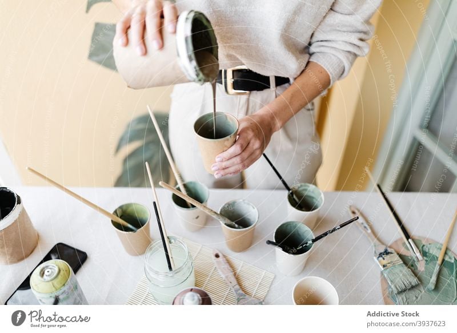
The z-distance from the camera to the paintbrush located at (x=84, y=201) is 0.68 meters.
Measured from the camera, the glass jar is 0.65 meters away.
A straight line from the flat brush with green paint located at (x=388, y=260) to the paintbrush located at (x=84, y=201) would be 0.51 meters long.
The real-world distance between the smartphone located at (x=52, y=254) and the glass jar located at (x=162, y=273) is approximately 0.24 meters.
Going straight from the bamboo placemat located at (x=213, y=279) to point (x=135, y=195) covers 0.25 meters.
The distance separating point (x=8, y=139) and point (x=420, y=239) is roughly 0.83 meters.
The camera sees the smartphone at a depth of 0.76 meters.
